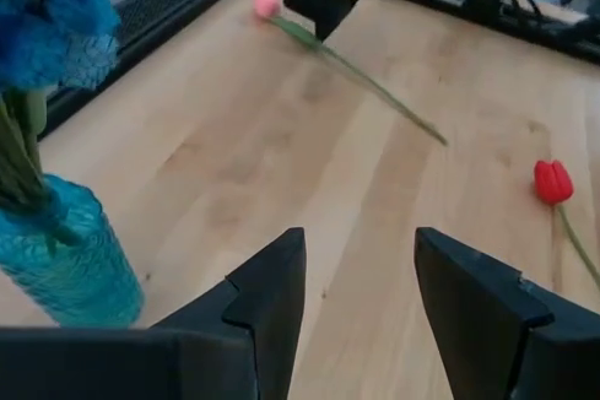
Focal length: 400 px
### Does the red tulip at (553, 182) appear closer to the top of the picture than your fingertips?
yes

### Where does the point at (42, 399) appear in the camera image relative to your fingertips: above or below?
below

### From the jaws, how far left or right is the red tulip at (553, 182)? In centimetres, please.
right 22.5

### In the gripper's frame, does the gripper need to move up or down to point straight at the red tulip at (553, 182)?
down

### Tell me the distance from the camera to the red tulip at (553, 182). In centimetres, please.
40.8

